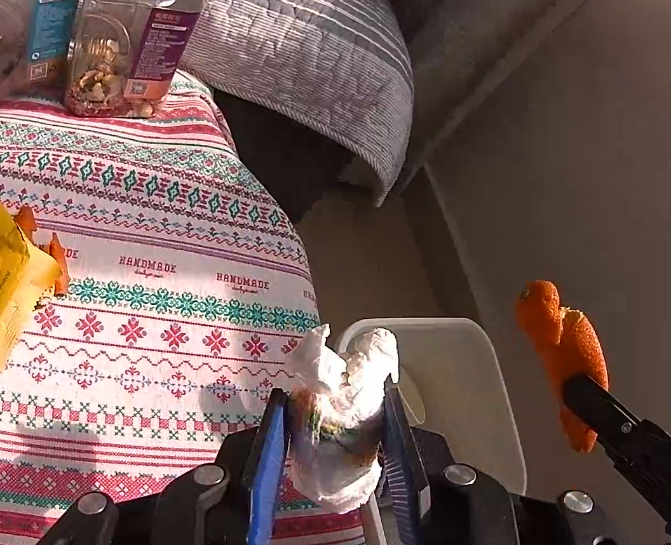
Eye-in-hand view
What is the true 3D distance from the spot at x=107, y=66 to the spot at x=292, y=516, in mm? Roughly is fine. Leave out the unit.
357
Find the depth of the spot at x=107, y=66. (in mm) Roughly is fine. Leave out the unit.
238
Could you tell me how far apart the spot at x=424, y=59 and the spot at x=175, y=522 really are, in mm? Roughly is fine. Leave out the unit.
638
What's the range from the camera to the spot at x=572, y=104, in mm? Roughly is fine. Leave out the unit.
587
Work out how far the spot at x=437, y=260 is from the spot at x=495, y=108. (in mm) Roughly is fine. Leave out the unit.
362
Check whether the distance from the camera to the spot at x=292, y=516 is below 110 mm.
no
